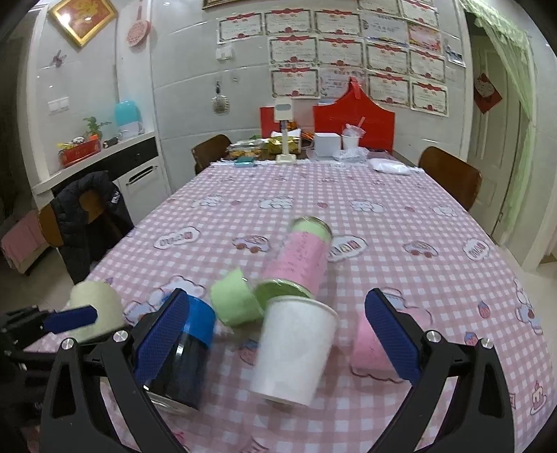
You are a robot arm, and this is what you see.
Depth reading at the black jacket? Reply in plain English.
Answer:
Around 732 millimeters.
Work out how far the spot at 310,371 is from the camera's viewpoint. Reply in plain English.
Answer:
144 millimeters from the camera.
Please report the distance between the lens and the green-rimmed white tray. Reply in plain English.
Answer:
The camera can't see the green-rimmed white tray from here.
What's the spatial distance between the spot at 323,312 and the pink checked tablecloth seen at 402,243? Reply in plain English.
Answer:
About 254 millimeters apart.
